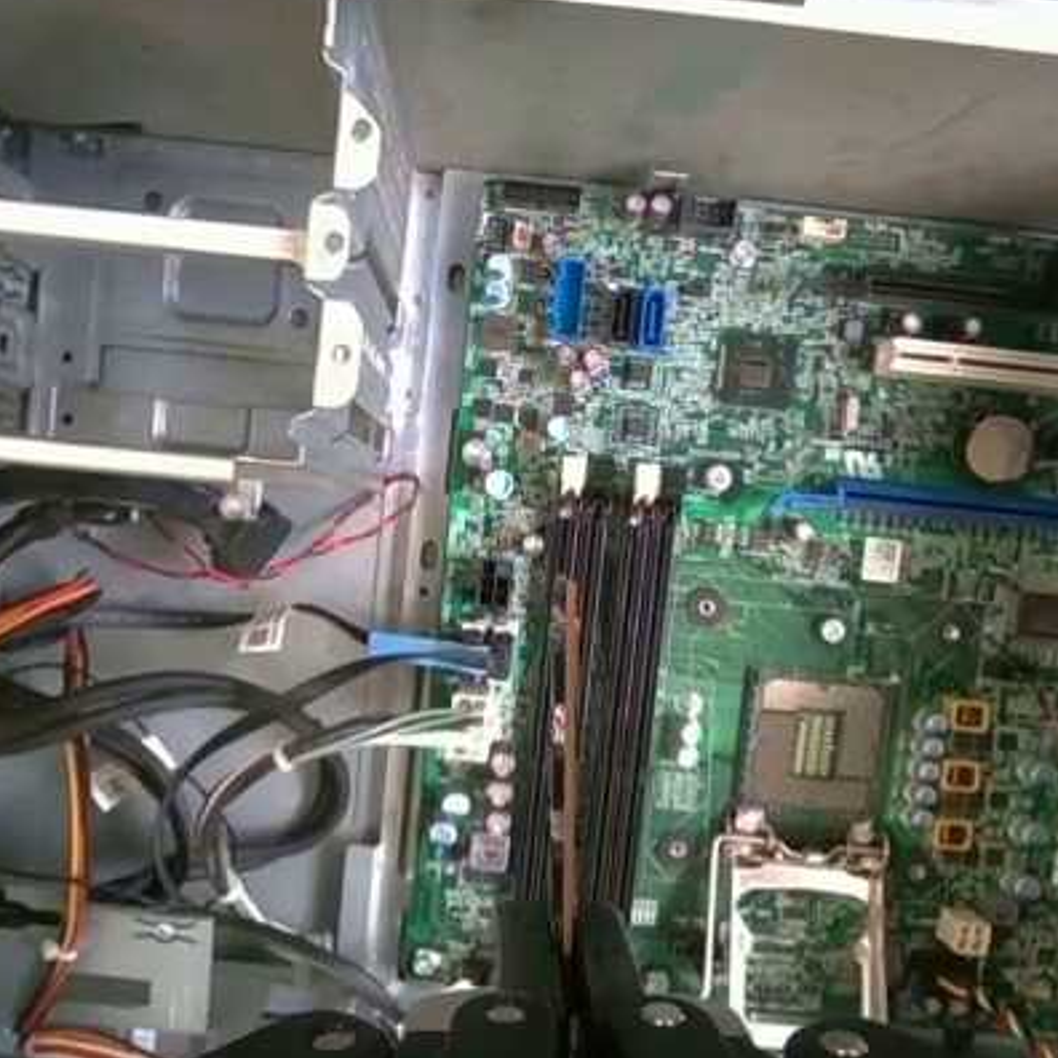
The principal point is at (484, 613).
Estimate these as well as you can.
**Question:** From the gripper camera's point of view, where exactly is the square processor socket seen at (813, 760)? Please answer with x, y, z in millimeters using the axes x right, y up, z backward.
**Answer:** [100, -45, -321]

